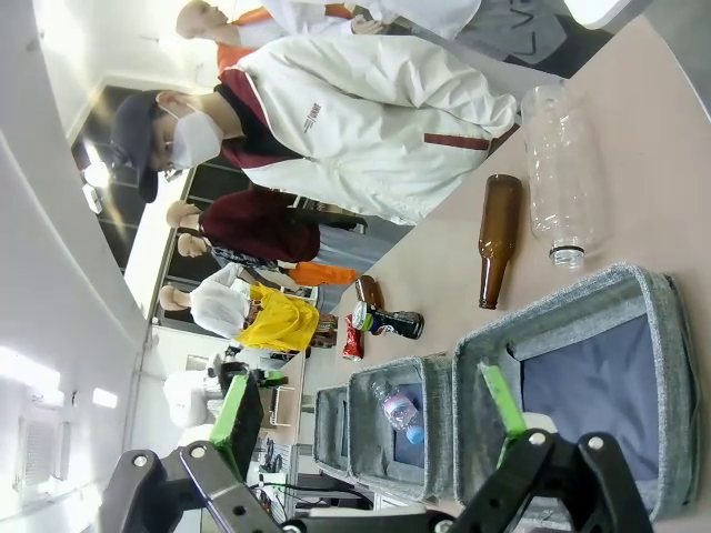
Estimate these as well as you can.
<question>Estimate the distance from the camera to the Can basket at pixel 670,390. (in cm)</question>
<answer>Roughly 22.7 centimeters.</answer>
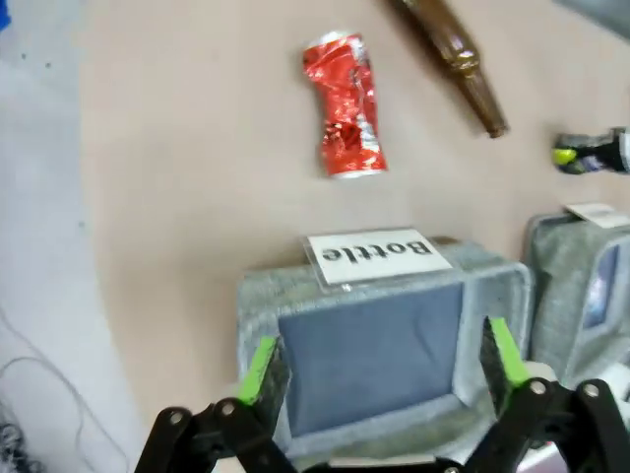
<question>Estimate the distance from the camera to the red can at pixel 345,104. (in cm)</question>
<answer>Roughly 28.0 centimeters.</answer>
